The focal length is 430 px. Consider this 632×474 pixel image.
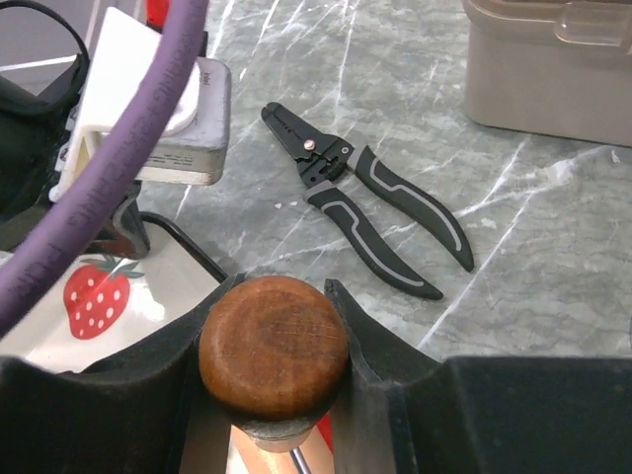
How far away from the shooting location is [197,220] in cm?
29.5

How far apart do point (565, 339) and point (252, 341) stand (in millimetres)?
210

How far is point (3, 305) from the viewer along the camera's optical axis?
0.058m

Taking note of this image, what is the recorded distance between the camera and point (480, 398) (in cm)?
3.3

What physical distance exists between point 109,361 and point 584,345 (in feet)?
0.787

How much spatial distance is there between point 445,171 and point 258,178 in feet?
0.409

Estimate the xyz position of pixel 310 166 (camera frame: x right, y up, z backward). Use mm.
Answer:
(-4, 47, -286)

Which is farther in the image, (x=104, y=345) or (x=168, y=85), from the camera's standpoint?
(x=104, y=345)

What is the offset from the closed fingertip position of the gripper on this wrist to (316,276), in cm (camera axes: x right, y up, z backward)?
(1.1, -0.6, -11.9)

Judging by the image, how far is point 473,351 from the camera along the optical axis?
23.9cm

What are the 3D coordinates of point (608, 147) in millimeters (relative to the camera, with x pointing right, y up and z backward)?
(176, 54, -263)

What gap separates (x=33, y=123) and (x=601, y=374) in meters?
0.202

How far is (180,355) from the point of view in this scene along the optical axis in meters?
0.080

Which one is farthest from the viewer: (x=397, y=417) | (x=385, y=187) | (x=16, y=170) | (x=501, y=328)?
(x=385, y=187)

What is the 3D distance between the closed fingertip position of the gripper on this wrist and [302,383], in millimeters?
66

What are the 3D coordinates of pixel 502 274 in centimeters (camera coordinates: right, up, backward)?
(10.7, -2.1, -25.0)

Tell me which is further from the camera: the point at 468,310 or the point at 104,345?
the point at 104,345

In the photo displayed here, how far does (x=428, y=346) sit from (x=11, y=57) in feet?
1.429

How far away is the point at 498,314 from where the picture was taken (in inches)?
9.58

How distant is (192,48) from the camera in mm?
77

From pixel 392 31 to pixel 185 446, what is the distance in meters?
0.316

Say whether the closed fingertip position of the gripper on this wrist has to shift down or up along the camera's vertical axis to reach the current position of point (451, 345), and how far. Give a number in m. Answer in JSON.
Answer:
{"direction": "down", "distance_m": 0.042}

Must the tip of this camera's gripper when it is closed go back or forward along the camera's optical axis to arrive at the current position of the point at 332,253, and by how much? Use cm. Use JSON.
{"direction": "forward", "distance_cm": 12.2}

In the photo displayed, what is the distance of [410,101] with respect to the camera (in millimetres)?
296

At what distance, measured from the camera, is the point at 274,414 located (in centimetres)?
8.4

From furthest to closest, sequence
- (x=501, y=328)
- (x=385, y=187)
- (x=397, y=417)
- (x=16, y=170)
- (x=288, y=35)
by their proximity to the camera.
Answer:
1. (x=288, y=35)
2. (x=385, y=187)
3. (x=501, y=328)
4. (x=16, y=170)
5. (x=397, y=417)
